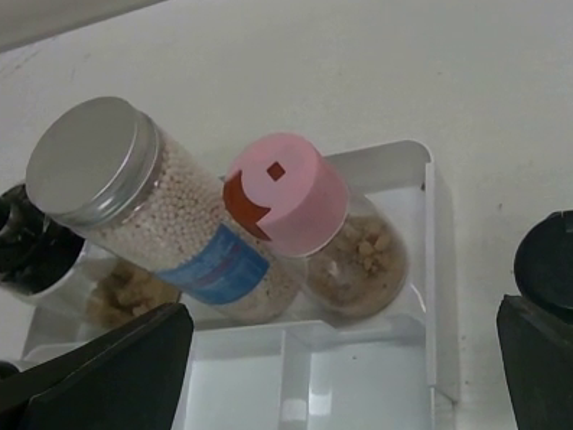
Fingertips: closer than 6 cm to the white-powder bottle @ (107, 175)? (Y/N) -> N.
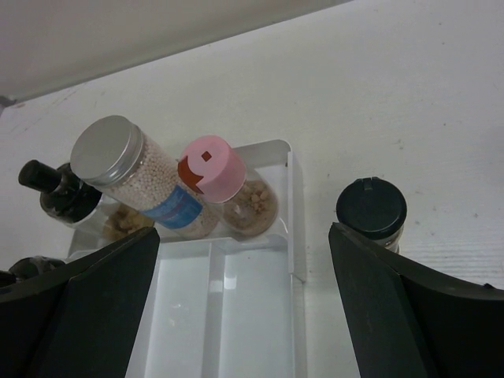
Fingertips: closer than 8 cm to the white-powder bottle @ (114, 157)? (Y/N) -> N.
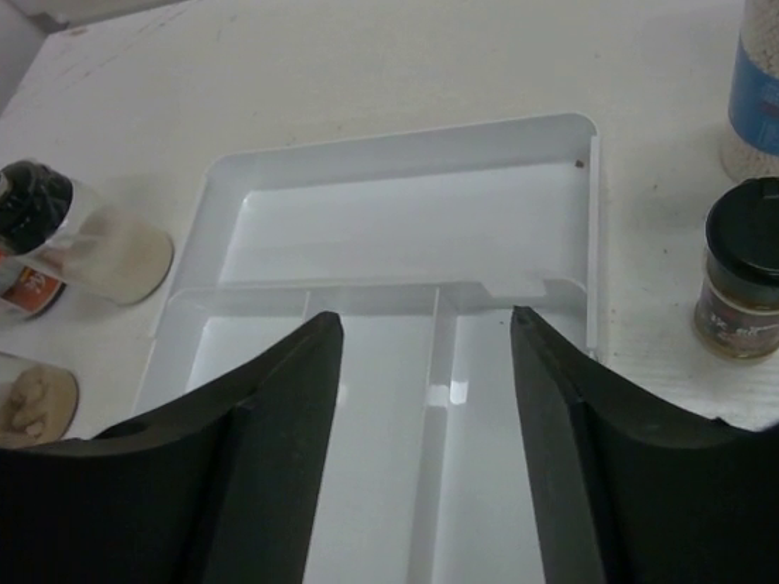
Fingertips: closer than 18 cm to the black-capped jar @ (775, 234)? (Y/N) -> Y.
